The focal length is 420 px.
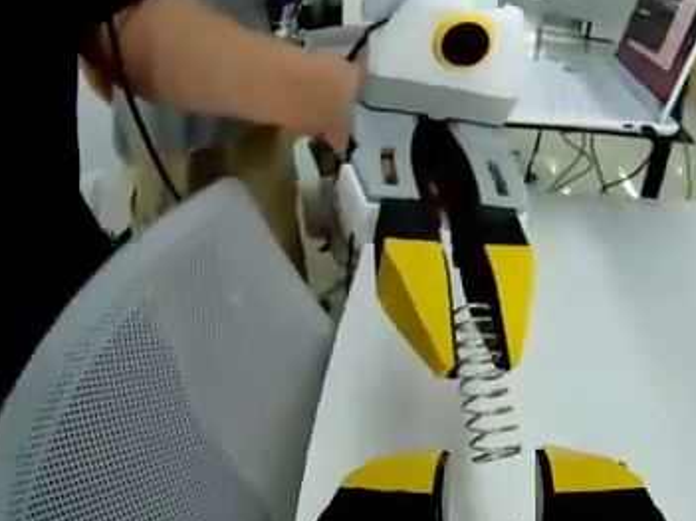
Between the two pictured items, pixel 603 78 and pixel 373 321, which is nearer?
pixel 373 321

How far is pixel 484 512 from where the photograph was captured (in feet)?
0.76

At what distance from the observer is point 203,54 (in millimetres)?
296

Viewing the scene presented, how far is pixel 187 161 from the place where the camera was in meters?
0.79

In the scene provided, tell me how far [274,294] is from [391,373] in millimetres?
117

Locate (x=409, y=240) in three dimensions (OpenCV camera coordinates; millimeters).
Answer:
(23, -7, 155)

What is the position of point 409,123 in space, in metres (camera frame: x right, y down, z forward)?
(0.027, -0.065, 0.192)

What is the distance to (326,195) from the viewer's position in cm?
118.1

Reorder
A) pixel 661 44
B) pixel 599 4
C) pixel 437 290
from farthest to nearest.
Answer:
pixel 599 4
pixel 661 44
pixel 437 290

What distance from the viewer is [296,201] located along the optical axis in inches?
39.94

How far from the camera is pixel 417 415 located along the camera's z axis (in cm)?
30.6

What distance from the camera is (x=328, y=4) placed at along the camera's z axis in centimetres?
478.1

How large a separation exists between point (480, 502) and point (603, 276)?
294mm

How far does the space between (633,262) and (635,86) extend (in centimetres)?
27.7

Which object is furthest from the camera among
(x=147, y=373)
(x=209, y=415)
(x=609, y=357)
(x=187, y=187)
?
(x=187, y=187)

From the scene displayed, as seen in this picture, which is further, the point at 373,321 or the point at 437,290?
the point at 373,321

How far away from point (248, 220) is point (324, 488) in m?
0.21

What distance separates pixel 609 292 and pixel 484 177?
0.30 m

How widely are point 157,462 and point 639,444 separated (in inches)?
13.21

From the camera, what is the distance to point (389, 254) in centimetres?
15.2

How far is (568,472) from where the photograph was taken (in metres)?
0.08

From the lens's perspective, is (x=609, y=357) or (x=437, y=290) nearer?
(x=437, y=290)

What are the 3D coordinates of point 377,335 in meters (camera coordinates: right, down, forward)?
(0.026, 0.068, 0.381)
